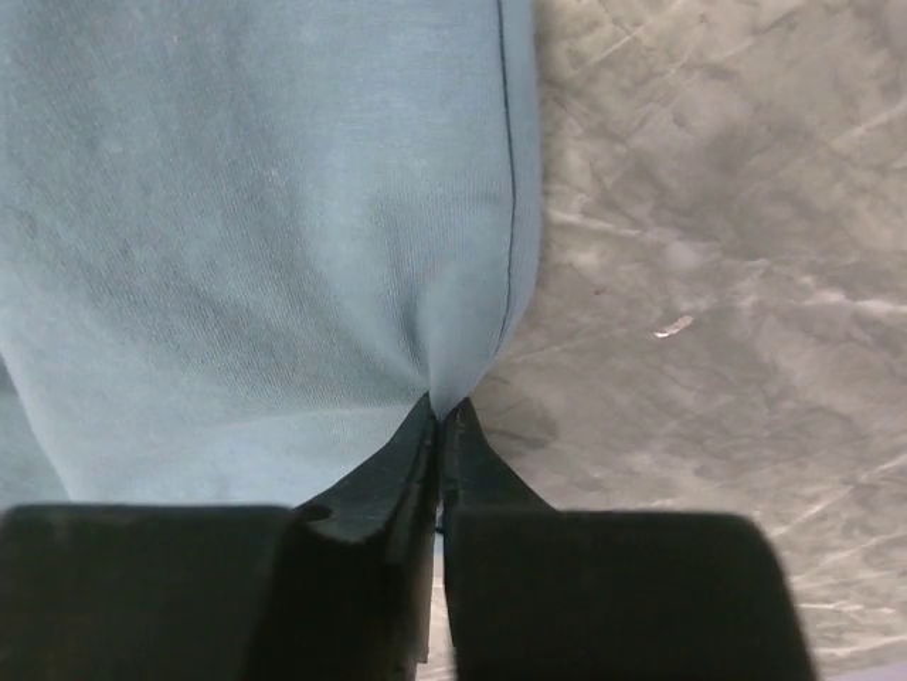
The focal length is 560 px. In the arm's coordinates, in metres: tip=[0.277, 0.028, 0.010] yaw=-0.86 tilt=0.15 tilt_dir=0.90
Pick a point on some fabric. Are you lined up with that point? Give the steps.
Fabric: pixel (269, 202)
Spot straight below the gripper: (444, 404)
Offset right in the picture ~ -0.034 m
Offset up in the picture ~ 0.058 m
Picture right, in the arm's axes = (cos(yaw), sin(yaw)) = (cos(-0.86), sin(-0.86)) = (0.652, -0.758)
Picture up, in the arm's axes = (-sin(yaw), cos(yaw)) = (0.758, 0.652)
Move = offset right * picture right + offset up * picture up = -0.034 * (0.652, -0.758) + 0.058 * (0.758, 0.652) = (0.022, 0.064) m
Target = tip + move = (0.277, 0.028) + (0.022, 0.064) = (0.299, 0.092) m
Length of the move = sqrt(0.022**2 + 0.064**2) = 0.068 m
Lined up (within 0.02 m)? 0.068 >= 0.02, so no
